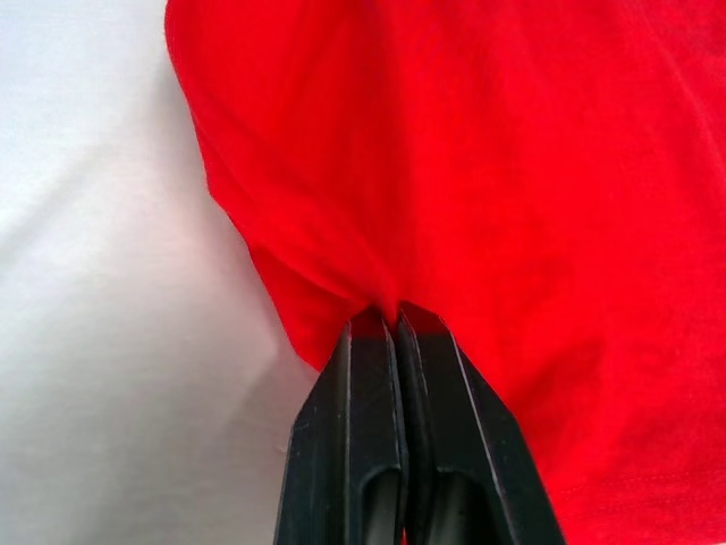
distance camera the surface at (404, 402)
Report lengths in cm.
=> Approx. 6.7 cm
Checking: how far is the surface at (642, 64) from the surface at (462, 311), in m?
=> Approx. 0.131 m
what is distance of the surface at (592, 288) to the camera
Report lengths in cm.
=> Approx. 12.2 cm
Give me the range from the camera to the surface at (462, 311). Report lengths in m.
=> Approx. 0.109 m
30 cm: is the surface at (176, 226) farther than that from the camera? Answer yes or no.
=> No
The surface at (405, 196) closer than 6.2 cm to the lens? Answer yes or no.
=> No
